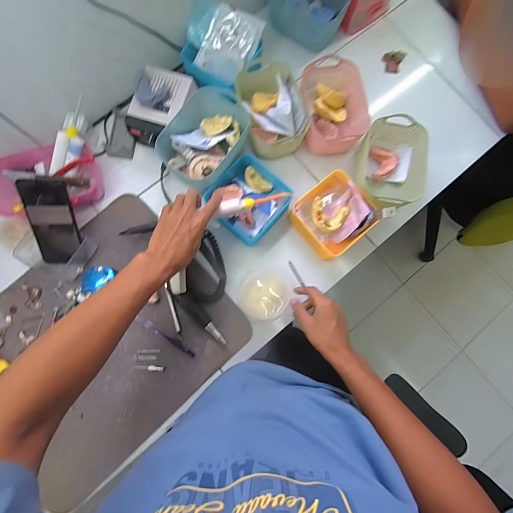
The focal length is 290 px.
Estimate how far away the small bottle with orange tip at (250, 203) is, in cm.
50.7
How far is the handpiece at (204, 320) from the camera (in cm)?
55.0
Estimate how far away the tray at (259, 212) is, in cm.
57.3
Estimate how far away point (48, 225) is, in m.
0.512
